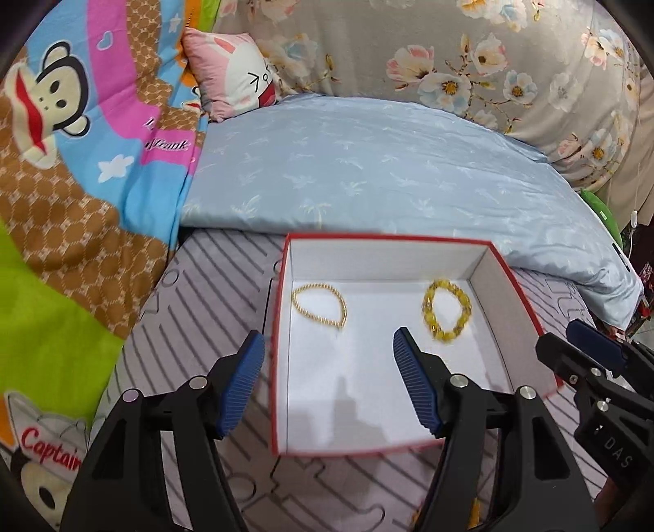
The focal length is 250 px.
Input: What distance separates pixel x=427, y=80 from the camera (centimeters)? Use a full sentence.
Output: The z-distance from the camera to pixel x=427, y=80 is 71.3 cm.
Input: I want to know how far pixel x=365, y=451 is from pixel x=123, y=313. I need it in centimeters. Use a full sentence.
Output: As the crow flies, pixel x=365, y=451 to pixel x=123, y=313 is 31.4 cm.
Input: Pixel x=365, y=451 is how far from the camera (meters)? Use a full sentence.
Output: Pixel x=365, y=451 lies at roughly 0.152 m from the camera.
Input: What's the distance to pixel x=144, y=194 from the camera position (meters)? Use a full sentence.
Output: The distance between the lens and pixel x=144, y=194 is 0.281 m.
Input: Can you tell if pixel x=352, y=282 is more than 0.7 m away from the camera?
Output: no
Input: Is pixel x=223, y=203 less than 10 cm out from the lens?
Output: no
